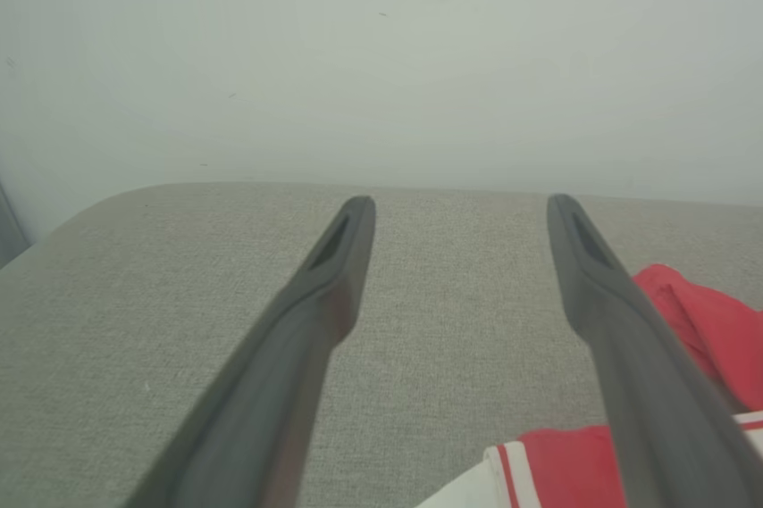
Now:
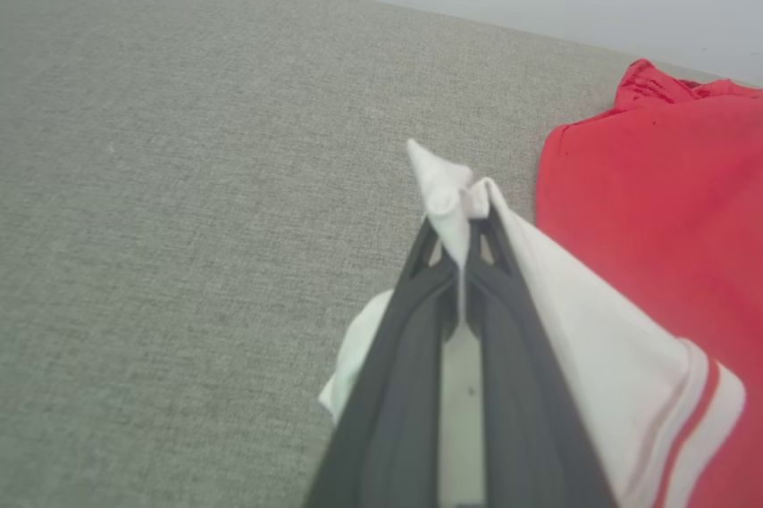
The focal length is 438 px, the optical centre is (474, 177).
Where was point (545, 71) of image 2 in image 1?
[503, 239]
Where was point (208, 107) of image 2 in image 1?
[222, 334]
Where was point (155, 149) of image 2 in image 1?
[180, 382]
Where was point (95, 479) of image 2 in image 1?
out of view
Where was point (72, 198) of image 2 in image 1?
[119, 439]
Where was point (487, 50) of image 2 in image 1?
[453, 226]
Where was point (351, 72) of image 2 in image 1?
hidden
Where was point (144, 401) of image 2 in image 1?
out of view
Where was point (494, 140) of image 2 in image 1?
[458, 323]
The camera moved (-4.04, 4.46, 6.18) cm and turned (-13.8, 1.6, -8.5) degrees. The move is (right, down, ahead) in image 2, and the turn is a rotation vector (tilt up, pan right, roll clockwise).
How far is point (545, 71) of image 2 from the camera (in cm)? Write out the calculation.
In image 1: (503, 239)
Lens distortion: small
With the camera's turn undone = (503, 239) rotated by (13.8, -1.6, 8.5) degrees = (489, 136)
Shift in y = 136 − 71 = 65 px
Pixels from centre = 136 − 177 = -41 px
Depth = (focal length × move down − pixels from centre × move ahead) ÷ shift = (438 × 4.46 − (-41) × 6.18) ÷ 65 = (1953.48 − (-253.38)) ÷ 65 = 2206.86 ÷ 65 = 34.0 cm
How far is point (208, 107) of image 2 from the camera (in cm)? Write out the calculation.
In image 1: (222, 334)
Lens distortion: small
With the camera's turn undone = (222, 334) rotated by (13.8, -1.6, 8.5) degrees = (205, 186)
Shift in y = 186 − 107 = 79 px
Pixels from centre = 186 − 177 = 9 px
Depth = (focal length × move down − pixels from centre × move ahead) ÷ shift = (438 × 4.46 − 9 × 6.18) ÷ 79 = (1953.48 − 55.62) ÷ 79 = 1897.86 ÷ 79 = 24.0 cm
